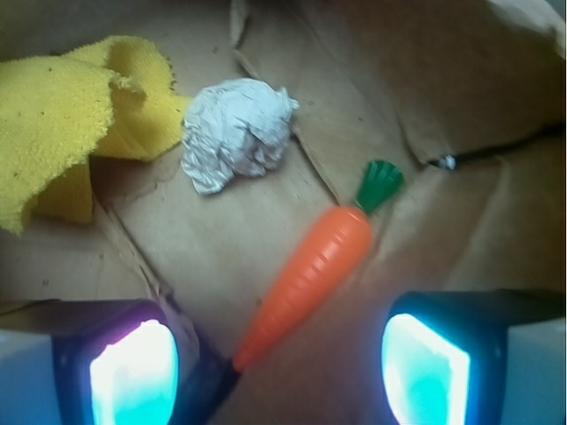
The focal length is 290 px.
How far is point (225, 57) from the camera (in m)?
0.174
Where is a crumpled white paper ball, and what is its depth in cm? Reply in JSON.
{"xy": [238, 132], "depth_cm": 12.3}
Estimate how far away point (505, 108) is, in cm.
11.6
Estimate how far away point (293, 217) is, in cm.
16.5
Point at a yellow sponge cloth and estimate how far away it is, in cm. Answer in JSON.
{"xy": [71, 125], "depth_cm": 10.4}
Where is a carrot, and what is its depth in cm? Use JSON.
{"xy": [314, 271], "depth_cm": 15.0}
